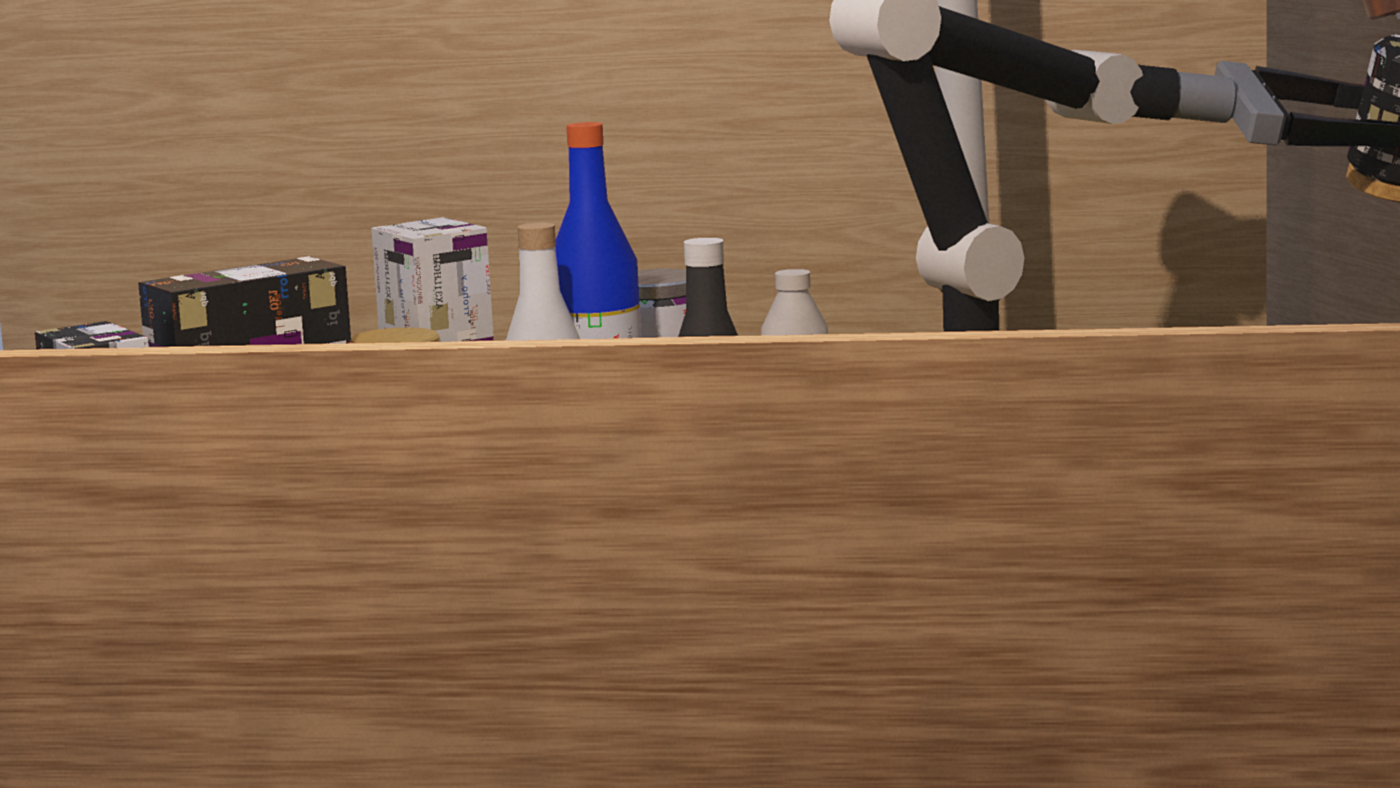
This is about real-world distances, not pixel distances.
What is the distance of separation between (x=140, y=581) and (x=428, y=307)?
636 mm

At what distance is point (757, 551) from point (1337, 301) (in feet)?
16.029

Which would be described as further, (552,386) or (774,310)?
(774,310)

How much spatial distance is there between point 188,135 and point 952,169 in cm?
95.1

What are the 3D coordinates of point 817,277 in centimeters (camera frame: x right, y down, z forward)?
(11.7, -11.6, 275.6)

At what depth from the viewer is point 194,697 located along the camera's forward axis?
1.774 m

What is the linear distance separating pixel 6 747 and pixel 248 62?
3.702 feet

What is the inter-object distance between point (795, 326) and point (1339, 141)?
499 mm

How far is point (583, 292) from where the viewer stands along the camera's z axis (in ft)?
7.456

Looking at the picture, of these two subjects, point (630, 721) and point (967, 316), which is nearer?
point (630, 721)

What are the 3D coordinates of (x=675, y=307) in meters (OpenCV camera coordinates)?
(-0.022, -0.077, 2.461)

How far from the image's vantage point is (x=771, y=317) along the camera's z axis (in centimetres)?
237.4

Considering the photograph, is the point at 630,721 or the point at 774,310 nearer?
the point at 630,721

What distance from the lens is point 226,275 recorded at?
7.354 ft

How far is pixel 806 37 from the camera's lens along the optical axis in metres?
2.704

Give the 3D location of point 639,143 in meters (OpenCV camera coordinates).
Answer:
(-0.060, -0.249, 2.747)

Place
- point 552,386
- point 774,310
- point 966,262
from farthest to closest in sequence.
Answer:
point 774,310, point 966,262, point 552,386

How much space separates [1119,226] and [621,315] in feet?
2.116

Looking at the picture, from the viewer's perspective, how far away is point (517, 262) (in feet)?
9.154

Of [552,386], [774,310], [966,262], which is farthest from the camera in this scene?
[774,310]

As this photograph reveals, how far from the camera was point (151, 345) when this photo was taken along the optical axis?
7.314 ft

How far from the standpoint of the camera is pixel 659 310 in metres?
2.457

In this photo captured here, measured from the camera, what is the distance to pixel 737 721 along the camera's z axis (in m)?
1.734
